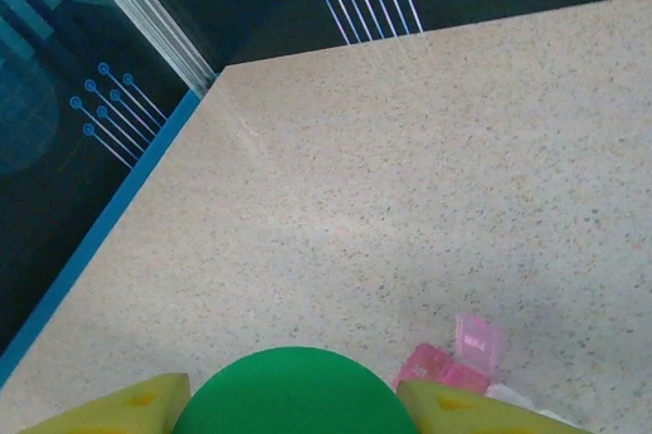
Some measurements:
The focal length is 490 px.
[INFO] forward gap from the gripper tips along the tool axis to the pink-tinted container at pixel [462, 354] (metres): 0.184
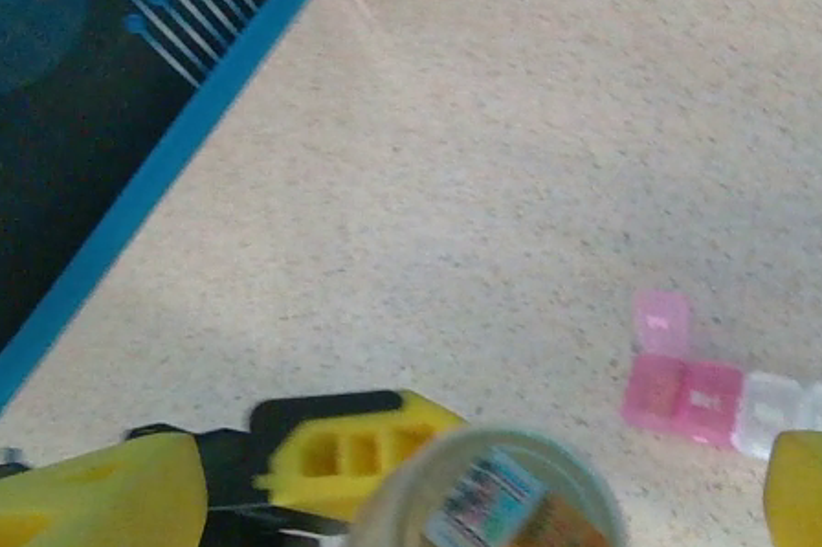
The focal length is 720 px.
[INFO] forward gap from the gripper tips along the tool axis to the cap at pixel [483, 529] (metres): 0.009
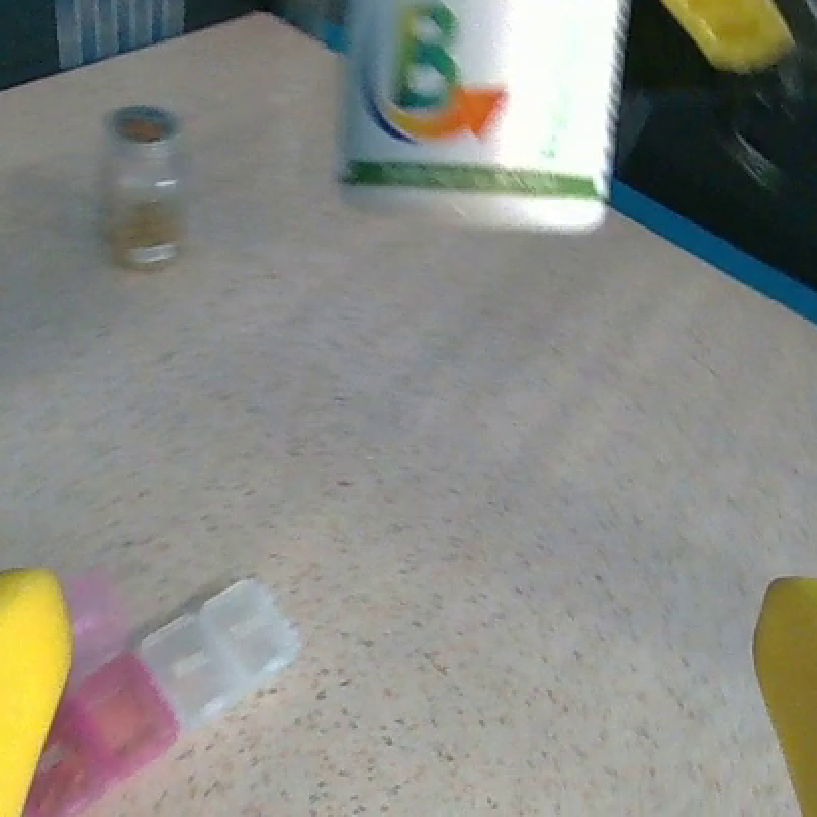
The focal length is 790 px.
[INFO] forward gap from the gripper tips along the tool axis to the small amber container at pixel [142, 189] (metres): 0.374
